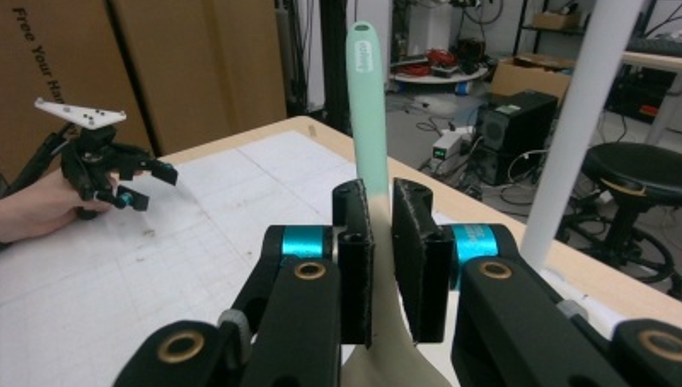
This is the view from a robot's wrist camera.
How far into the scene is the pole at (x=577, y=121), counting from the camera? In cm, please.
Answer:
20.8
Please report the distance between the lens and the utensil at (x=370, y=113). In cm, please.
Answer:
12.6
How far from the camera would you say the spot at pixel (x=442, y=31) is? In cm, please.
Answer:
315.4
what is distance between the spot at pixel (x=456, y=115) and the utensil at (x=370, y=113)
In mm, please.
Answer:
2666
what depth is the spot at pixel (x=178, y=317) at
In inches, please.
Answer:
15.1
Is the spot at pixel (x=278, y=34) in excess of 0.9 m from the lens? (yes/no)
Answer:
Yes
